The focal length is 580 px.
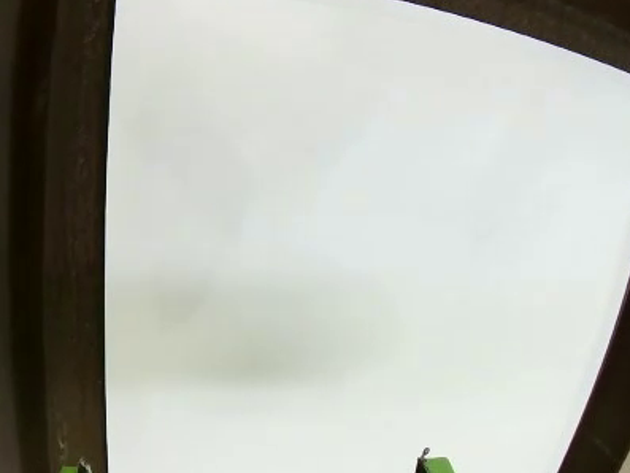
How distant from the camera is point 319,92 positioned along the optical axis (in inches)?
6.74

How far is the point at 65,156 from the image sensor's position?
15.2 cm

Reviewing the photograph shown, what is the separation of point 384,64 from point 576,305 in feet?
0.452

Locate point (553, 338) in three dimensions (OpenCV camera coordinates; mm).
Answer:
(106, 42, 236)

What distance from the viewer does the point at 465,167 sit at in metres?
0.195

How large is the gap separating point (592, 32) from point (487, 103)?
60 mm

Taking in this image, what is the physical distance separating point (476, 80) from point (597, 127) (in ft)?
0.208

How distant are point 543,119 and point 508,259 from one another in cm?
5.5

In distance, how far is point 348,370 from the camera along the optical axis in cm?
20.4

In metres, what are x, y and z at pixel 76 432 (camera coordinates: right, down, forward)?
(-0.081, 0.067, 0.177)

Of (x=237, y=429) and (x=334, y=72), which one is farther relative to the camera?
(x=237, y=429)

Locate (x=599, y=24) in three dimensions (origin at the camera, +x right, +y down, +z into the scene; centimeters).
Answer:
(11.2, -8.4, 19.6)

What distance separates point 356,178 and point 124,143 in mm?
72

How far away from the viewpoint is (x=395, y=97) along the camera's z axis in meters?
0.179

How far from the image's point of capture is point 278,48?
0.535 feet

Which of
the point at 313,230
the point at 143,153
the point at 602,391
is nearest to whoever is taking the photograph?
the point at 143,153

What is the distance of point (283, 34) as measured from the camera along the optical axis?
163mm

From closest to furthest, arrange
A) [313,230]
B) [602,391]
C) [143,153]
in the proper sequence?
1. [143,153]
2. [313,230]
3. [602,391]

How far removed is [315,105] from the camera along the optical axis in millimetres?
172

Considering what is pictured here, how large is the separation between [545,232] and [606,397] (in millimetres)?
106

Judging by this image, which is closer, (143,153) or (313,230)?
(143,153)

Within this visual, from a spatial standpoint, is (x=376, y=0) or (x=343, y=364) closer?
(x=376, y=0)

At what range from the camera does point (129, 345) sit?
0.174 m
